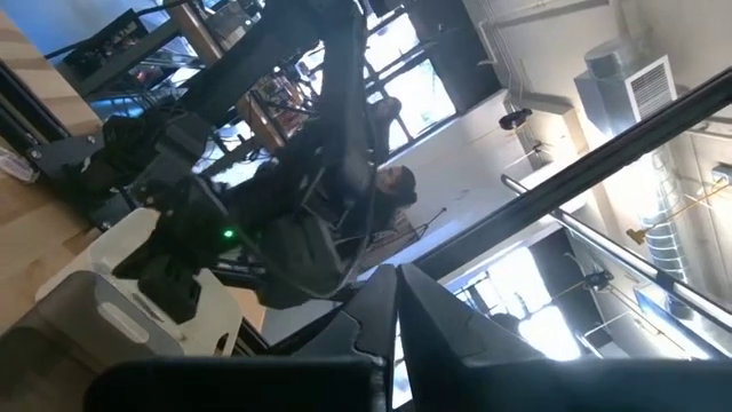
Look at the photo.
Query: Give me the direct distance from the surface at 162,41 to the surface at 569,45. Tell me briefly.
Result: Measured in 3D, the distance from the surface at 162,41 to the surface at 569,45 is 319 centimeters.
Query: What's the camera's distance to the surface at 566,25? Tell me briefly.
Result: The surface at 566,25 has a depth from the camera of 310 centimeters.
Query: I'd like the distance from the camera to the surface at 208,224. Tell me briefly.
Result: The range from the camera to the surface at 208,224 is 35 centimeters.
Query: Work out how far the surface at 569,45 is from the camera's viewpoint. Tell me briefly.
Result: The range from the camera to the surface at 569,45 is 321 centimeters.
